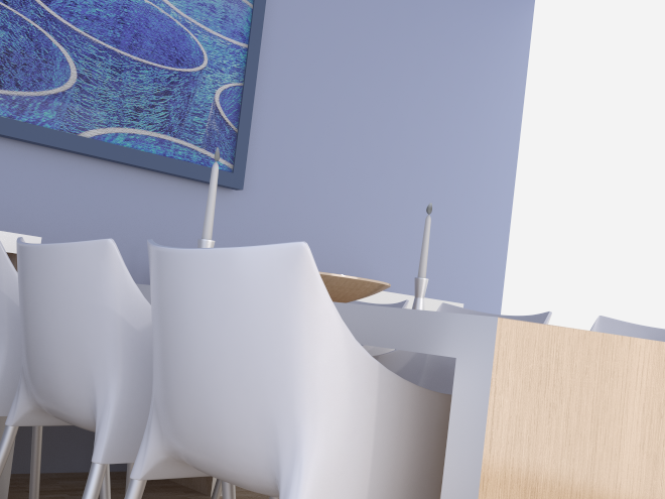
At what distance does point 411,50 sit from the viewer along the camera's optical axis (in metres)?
4.55

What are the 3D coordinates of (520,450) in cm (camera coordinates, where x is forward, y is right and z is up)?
(134, 28, -30)

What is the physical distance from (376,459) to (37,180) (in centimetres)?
229

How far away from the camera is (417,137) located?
15.1 feet

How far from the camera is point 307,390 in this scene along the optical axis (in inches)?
50.5

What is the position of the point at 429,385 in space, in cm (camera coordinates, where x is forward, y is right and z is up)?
(293, 32, -45)

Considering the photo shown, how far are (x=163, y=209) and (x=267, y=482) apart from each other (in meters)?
2.41

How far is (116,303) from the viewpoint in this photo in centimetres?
171

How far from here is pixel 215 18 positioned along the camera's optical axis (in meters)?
3.67

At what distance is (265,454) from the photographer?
1311 mm

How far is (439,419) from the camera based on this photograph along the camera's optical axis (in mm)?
1457

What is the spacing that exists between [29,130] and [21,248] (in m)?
1.42

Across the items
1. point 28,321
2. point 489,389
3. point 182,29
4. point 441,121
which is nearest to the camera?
point 489,389

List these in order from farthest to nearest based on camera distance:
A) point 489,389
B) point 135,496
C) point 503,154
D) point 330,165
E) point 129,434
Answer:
point 503,154, point 330,165, point 129,434, point 135,496, point 489,389

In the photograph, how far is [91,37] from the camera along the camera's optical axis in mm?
3311

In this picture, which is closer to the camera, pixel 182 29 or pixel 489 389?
pixel 489 389

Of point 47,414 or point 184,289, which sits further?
point 47,414

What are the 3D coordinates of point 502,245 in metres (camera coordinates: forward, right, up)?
(5.07, 0.96, 0.02)

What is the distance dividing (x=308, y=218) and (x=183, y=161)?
750mm

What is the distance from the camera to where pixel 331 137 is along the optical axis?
420cm

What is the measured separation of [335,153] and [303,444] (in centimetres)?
303

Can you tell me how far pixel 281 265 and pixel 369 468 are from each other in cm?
34

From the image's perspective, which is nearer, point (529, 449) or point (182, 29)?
point (529, 449)
